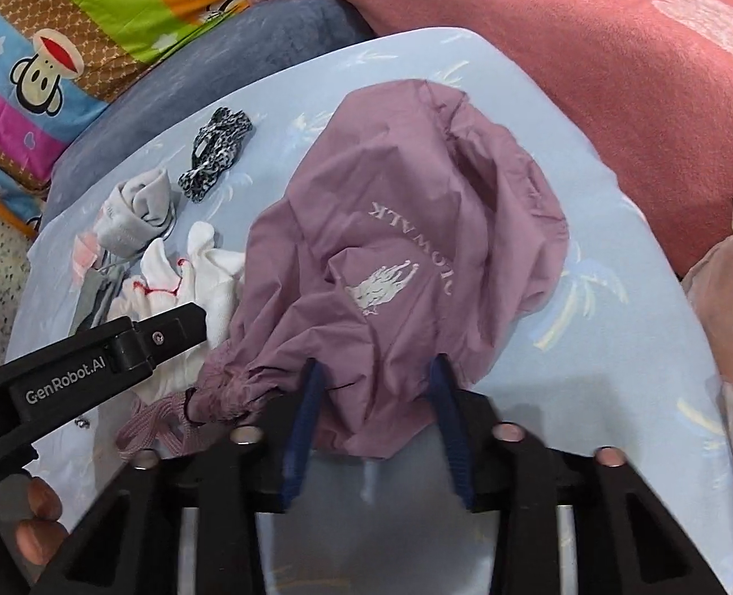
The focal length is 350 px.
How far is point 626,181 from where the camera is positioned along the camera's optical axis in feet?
0.827

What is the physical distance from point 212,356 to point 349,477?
0.074 meters

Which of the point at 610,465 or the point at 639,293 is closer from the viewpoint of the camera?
the point at 610,465

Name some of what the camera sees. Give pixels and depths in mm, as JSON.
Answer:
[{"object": "purple drawstring bag", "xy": [404, 255], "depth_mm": 115}, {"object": "pink blanket", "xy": [602, 52], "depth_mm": 185}]

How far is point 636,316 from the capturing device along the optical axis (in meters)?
0.108

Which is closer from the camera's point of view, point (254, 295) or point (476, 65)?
point (254, 295)

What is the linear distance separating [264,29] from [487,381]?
0.643 metres

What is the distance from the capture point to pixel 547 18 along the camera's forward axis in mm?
203

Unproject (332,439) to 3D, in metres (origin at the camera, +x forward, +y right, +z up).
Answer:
(0.115, -0.012, -0.049)

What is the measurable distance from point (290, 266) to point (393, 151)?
0.056 metres

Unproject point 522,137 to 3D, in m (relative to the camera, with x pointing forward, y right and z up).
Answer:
(0.165, 0.086, 0.088)

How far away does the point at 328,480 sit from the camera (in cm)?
11.8

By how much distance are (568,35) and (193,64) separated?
62.6 cm

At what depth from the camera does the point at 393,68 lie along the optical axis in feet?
0.762

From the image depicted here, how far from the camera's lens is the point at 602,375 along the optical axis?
10.4 cm

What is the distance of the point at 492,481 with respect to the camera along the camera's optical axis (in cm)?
6.5

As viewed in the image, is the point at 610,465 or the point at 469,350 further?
the point at 469,350

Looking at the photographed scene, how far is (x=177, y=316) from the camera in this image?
133 millimetres
